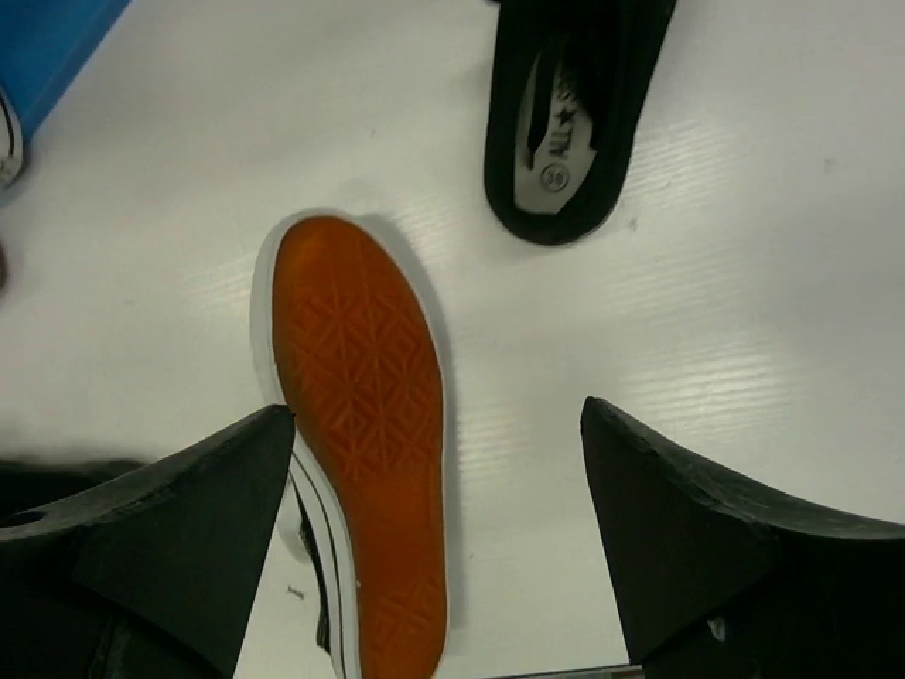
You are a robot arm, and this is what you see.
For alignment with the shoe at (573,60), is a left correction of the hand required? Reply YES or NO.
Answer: NO
